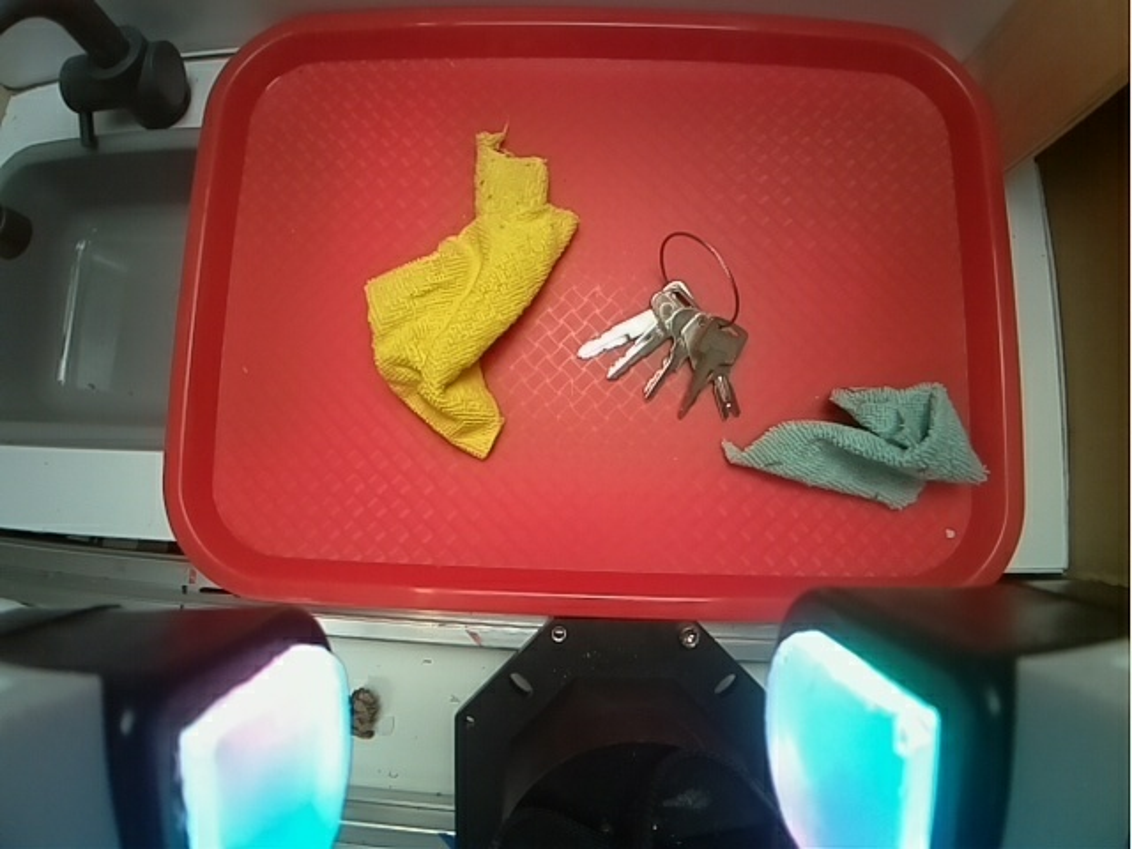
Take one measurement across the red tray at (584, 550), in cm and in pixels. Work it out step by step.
Physical span ≈ 43.1 cm
Opposite edges: (181, 299), (1013, 325)
Apparent span = √((1013 - 181)² + (325 - 299)²) = 832 px
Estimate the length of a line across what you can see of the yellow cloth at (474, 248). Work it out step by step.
Physical span ≈ 13.9 cm
Opposite edges: (414, 410), (509, 155)
Apparent span = √((509 - 414)² + (410 - 155)²) = 272 px
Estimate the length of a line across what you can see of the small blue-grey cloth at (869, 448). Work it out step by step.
Physical span ≈ 11.0 cm
Opposite edges: (728, 458), (969, 442)
Apparent span = √((969 - 728)² + (458 - 442)²) = 242 px
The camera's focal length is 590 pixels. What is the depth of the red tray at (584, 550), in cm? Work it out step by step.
Depth = focal length · physical span / apparent span = 590 · 43.1 / 832 = 30.6 cm
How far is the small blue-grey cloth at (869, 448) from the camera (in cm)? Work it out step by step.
Depth = focal length · physical span / apparent span = 590 · 11.0 / 242 = 26.8 cm
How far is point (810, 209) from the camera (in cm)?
30.4
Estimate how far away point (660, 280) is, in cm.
30.1
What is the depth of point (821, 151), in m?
0.307
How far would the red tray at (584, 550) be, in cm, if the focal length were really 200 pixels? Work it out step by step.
Depth = focal length · physical span / apparent span = 200 · 43.1 / 832 = 10.4 cm
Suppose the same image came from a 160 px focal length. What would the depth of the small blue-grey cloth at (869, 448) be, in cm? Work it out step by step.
Depth = focal length · physical span / apparent span = 160 · 11.0 / 242 = 7.3 cm
